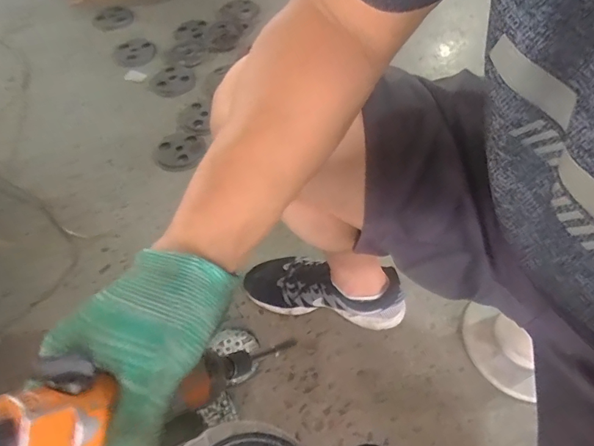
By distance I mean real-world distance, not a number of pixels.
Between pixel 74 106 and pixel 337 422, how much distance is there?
992 millimetres

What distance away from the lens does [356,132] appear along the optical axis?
0.398 meters

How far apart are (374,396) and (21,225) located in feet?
2.641

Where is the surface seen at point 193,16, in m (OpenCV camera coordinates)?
(-0.327, -0.654, 1.326)

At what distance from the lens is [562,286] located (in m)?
0.249

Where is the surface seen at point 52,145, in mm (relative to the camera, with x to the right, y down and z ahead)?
(-590, -187, 1007)

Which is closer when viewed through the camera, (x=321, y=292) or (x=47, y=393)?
(x=47, y=393)

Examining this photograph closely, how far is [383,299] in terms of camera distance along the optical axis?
0.700 metres

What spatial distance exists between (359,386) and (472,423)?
0.184 m

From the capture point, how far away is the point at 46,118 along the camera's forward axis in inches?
41.52

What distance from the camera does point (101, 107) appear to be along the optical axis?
1.092 metres

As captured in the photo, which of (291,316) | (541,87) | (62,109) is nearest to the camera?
(541,87)

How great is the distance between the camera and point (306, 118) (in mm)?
305

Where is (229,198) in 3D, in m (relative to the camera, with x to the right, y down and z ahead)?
(-0.044, -0.016, 0.274)

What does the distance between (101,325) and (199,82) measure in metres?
1.011

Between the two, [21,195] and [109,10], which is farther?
[109,10]

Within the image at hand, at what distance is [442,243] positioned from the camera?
1.487 ft

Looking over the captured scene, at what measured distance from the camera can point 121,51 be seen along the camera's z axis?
48.28 inches

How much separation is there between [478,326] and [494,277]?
34.8cm

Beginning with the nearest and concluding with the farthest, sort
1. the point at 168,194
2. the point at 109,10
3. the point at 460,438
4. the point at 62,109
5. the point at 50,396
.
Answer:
the point at 50,396 < the point at 460,438 < the point at 168,194 < the point at 62,109 < the point at 109,10

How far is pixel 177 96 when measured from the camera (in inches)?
43.99

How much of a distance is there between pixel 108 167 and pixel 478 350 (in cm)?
88.3
